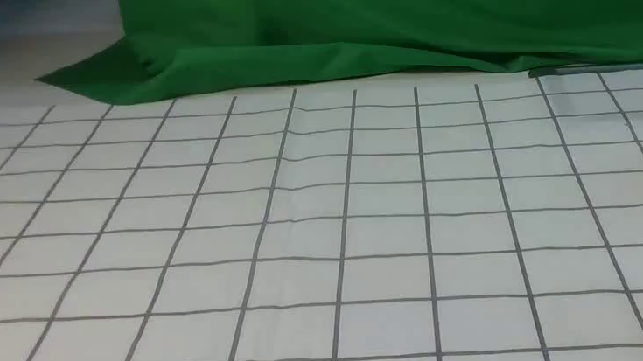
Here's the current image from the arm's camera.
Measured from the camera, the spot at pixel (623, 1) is 60.8 cm away.
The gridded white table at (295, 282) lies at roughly 41.0 cm from the camera.
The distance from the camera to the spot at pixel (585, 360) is 33.6 cm.
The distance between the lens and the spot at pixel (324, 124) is 57.8 cm.
